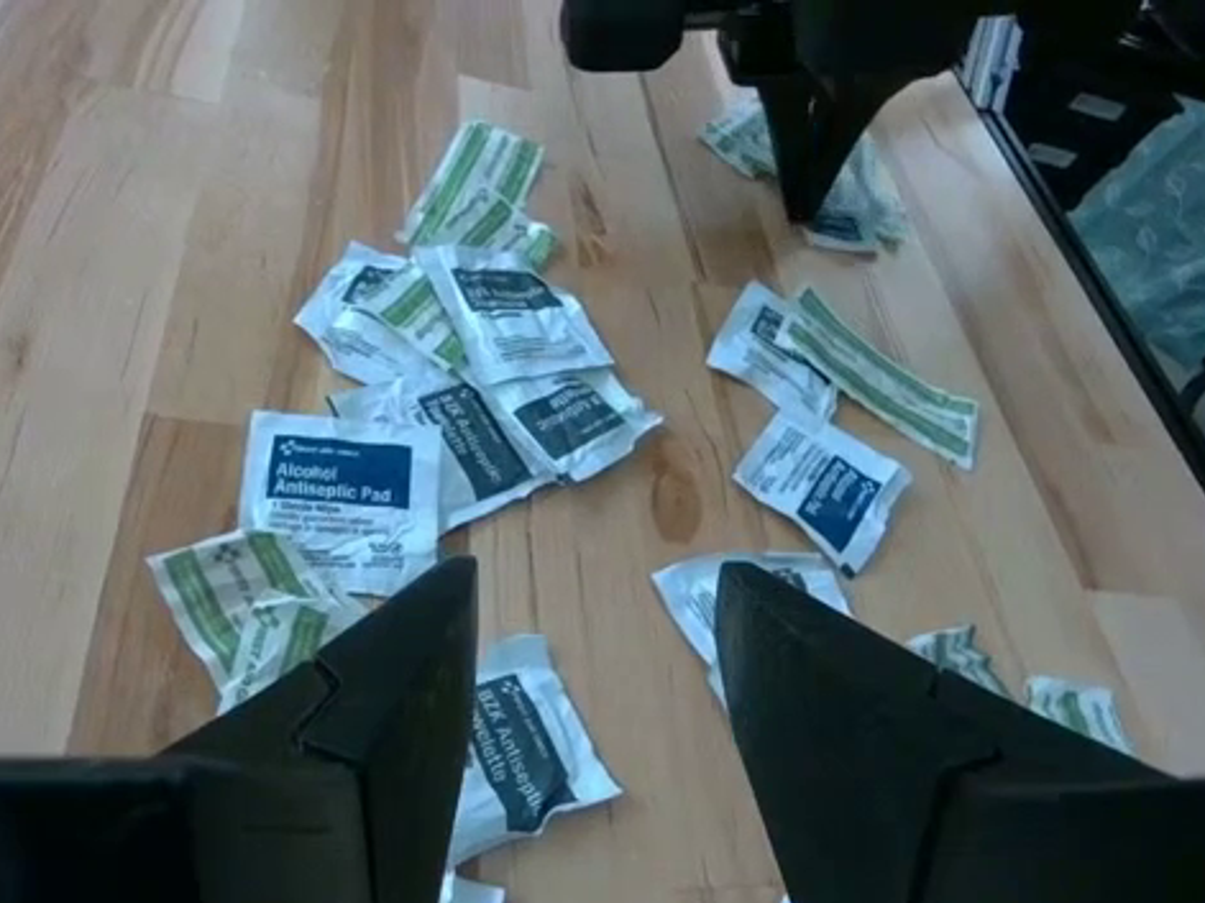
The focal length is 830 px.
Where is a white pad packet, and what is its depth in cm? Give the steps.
Pixel: (341, 477)
Edges: (241, 497), (435, 513)
Apparent size = √((435 - 241)² + (513 - 497)²) = 195 px
True size ≈ 5.0 cm
Depth = focal length × true size / apparent size = 830 × 5.0 / 195 = 21.3 cm
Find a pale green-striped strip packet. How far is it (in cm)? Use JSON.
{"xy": [1075, 704], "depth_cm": 25.7}
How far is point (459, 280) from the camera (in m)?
0.271
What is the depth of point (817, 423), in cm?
29.1
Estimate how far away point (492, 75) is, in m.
0.357
